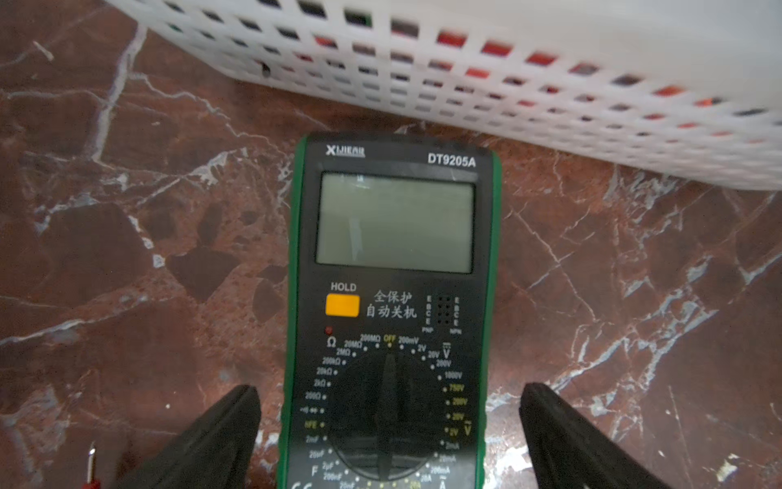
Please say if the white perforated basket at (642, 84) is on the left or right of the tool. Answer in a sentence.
To reach the white perforated basket, the hand has to go right.
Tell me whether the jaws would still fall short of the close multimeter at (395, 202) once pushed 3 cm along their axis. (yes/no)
yes
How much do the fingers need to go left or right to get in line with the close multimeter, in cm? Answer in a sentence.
In the left-right direction, the close multimeter is displaced from the claw by 0.2 cm to the right.
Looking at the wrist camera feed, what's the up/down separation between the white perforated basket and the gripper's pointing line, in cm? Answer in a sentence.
The gripper's vertical error to the white perforated basket, expressed in its own frame, is 9.0 cm up.
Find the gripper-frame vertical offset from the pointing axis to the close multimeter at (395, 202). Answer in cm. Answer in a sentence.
The gripper's vertical error to the close multimeter at (395, 202), expressed in its own frame, is 5.1 cm up.
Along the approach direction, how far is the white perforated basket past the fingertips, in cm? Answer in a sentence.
To be level with the white perforated basket, the gripper must still advance 1.1 cm.
